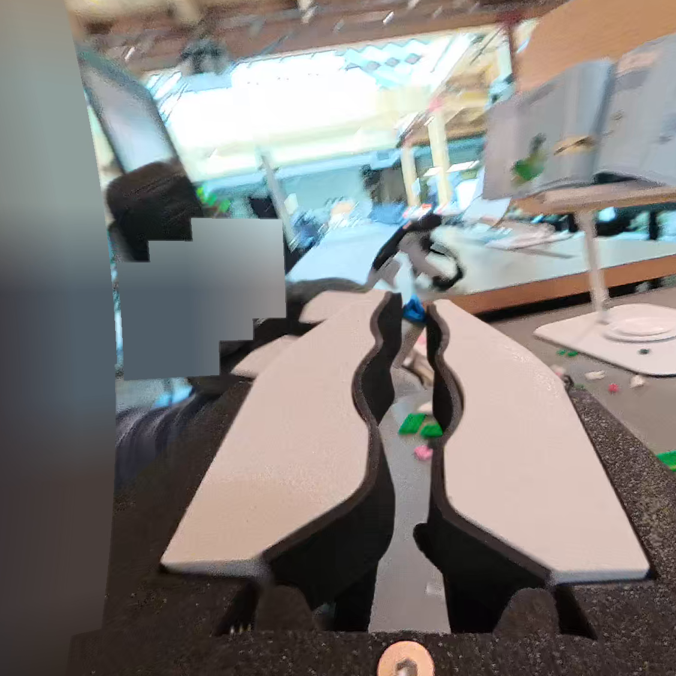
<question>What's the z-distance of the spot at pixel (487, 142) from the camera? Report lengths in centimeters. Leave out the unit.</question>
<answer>63.5</answer>
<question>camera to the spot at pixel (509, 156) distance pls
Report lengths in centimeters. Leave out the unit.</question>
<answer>59.5</answer>
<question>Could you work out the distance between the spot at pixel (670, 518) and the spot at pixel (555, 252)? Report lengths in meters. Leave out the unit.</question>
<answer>0.956</answer>
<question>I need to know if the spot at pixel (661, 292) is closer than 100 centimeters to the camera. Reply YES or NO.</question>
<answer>YES</answer>
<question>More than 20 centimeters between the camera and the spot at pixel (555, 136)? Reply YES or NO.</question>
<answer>YES</answer>
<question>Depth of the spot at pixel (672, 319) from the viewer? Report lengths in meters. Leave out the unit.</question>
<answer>0.499</answer>
